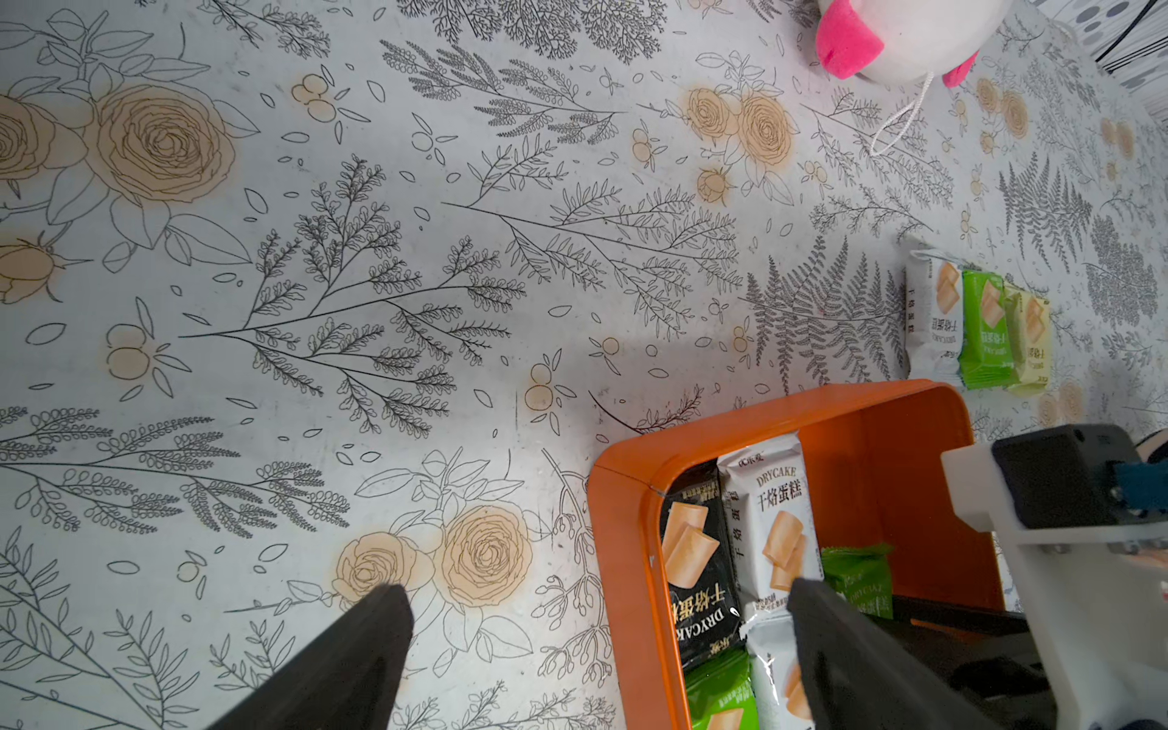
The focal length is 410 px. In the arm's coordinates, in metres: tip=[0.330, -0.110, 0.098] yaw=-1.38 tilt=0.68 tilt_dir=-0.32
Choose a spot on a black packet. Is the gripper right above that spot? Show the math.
Black packet: pixel (707, 617)
Going straight down, the gripper lands at: (516, 515)
Gap right in the image: about 0.074 m
Gap up in the image: about -0.038 m
Image right, in the arm's axes = (cos(yaw), sin(yaw)) = (cos(-1.38), sin(-1.38)) = (0.190, -0.982)
Image up, in the arm's axes = (-sin(yaw), cos(yaw)) = (0.982, 0.190)
Move = gap right * image right + gap up * image up = 0.074 * (0.190, -0.982) + (-0.038) * (0.982, 0.190) = (-0.023, -0.080) m
Target = tip + move = (0.330, -0.110) + (-0.023, -0.080) = (0.307, -0.190) m
Length of the move = sqrt((-0.023)^2 + (-0.080)^2) = 0.083 m
Lined up (within 0.02 m)? 0.083 >= 0.02, so no
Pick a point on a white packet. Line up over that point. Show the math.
White packet: pixel (764, 472)
Going straight down, the gripper lands at: (516, 515)
Gap right in the image: about 0.105 m
Gap up in the image: about 0.015 m
Image right, in the arm's axes = (cos(yaw), sin(yaw)) = (cos(-1.38), sin(-1.38)) = (0.190, -0.982)
Image up, in the arm's axes = (-sin(yaw), cos(yaw)) = (0.982, 0.190)
Move = gap right * image right + gap up * image up = 0.105 * (0.190, -0.982) + 0.015 * (0.982, 0.190) = (0.035, -0.100) m
Target = tip + move = (0.330, -0.110) + (0.035, -0.100) = (0.365, -0.210) m
Length of the move = sqrt(0.035^2 + (-0.100)^2) = 0.106 m
Lined up already (within 0.02 m)? 0.106 >= 0.02, so no
